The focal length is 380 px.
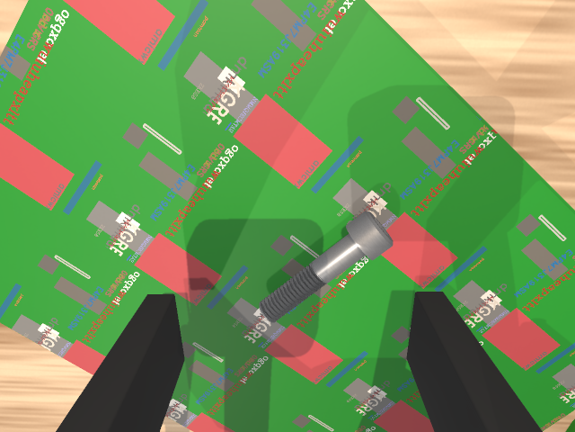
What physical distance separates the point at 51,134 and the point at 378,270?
4.03 inches

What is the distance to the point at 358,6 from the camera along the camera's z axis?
9.4 centimetres

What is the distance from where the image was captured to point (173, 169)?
0.358ft

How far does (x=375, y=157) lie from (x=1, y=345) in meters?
0.16

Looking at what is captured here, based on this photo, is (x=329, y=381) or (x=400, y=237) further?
(x=329, y=381)

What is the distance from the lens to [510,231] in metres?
0.12

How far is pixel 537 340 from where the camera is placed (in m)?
0.13

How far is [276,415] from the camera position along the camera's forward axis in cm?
14.4

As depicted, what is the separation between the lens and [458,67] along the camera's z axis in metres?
0.11

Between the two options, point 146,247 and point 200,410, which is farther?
point 200,410

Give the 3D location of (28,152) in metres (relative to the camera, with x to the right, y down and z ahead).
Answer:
(-0.072, -0.018, 0.108)

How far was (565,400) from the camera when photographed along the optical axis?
140mm

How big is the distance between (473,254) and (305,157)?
0.06 meters

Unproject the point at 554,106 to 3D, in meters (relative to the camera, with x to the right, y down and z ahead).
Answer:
(0.081, -0.033, 0.117)

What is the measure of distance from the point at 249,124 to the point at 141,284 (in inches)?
2.45

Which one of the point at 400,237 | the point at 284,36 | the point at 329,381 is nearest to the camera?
the point at 284,36

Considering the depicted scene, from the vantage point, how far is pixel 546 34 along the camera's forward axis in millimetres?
110

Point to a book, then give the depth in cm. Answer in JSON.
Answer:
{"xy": [253, 192], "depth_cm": 11.1}

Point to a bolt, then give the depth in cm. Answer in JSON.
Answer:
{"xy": [329, 265], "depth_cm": 10.9}
